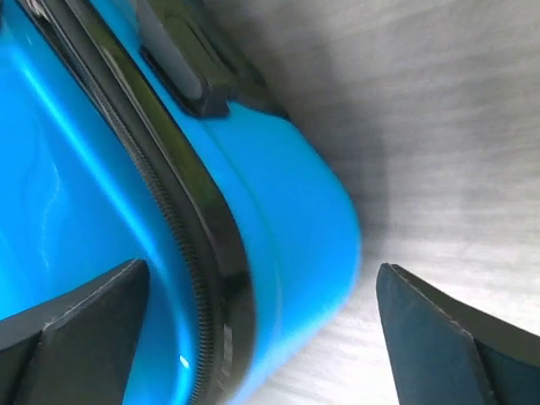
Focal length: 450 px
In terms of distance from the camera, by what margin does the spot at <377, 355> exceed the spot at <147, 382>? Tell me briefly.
by 3.9 inches

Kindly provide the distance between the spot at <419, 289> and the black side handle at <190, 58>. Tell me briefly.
Looks like 4.3 inches.

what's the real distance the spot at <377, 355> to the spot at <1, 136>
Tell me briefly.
Roughly 8.2 inches.

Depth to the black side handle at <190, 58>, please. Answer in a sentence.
It's roughly 6.4 inches from the lens.

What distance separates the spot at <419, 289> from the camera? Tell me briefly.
4.7 inches, roughly.

